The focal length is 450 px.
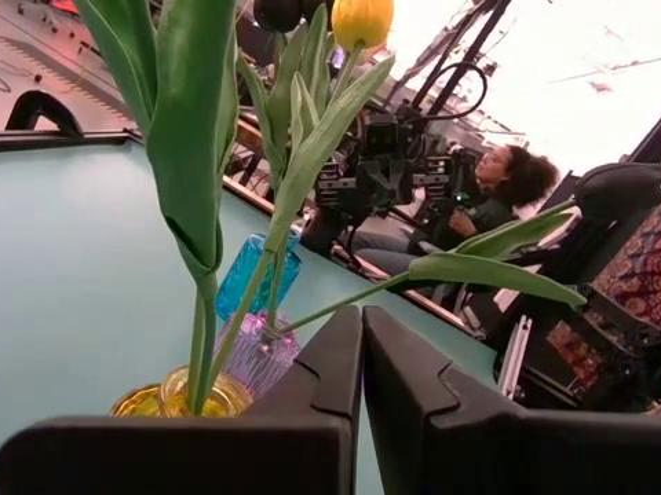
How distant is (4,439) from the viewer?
22.5 centimetres

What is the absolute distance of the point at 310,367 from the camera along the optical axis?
71 millimetres

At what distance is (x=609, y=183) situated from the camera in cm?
25.4

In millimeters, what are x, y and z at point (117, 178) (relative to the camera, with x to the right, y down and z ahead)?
(-276, -90, 572)

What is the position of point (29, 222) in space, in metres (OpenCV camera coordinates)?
(-0.271, -0.023, 0.393)

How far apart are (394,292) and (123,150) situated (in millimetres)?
498

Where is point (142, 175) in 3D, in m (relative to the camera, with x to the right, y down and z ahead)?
(-0.267, -0.103, 0.627)

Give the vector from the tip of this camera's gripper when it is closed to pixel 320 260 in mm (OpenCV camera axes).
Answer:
(-26, 1, 618)

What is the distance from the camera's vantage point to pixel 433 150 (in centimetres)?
60.3

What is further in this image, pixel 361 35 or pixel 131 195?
pixel 131 195

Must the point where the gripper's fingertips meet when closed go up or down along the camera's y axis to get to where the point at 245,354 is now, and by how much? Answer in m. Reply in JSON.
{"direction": "down", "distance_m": 0.058}

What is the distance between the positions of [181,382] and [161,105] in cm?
15.9

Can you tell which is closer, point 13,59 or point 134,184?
point 134,184

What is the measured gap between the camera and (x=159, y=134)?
0.292ft

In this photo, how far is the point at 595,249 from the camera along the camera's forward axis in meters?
0.726

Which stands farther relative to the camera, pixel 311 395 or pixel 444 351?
pixel 444 351

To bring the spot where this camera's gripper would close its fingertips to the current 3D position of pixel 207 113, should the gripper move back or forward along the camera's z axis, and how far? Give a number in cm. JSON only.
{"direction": "back", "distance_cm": 2.2}

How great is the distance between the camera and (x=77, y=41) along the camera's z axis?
4.647 metres

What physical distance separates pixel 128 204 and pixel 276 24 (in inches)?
12.25

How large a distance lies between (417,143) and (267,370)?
394 mm

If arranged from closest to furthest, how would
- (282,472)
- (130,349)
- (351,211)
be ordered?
(282,472), (130,349), (351,211)

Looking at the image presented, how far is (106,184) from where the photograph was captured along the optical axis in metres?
0.539

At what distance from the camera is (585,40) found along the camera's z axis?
12.403 feet

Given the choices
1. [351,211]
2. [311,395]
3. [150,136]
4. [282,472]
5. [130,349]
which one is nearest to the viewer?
[282,472]

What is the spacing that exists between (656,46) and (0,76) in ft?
15.969

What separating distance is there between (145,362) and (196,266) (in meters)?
0.240

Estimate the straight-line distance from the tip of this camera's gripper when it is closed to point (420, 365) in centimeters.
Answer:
3.8
